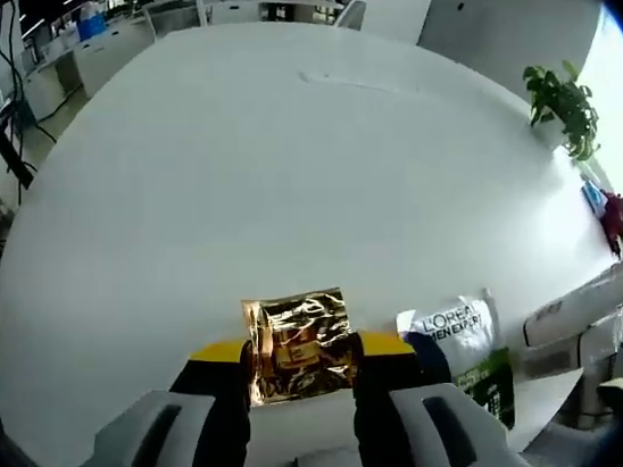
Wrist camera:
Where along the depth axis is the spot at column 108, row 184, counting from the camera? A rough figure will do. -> 18 centimetres
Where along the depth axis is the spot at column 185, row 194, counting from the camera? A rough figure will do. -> 19 centimetres
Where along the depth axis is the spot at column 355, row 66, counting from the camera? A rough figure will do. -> 40 centimetres
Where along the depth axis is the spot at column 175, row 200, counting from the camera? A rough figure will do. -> 19 centimetres
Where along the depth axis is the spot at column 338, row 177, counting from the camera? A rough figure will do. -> 22 centimetres
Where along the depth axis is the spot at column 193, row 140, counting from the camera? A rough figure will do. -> 23 centimetres
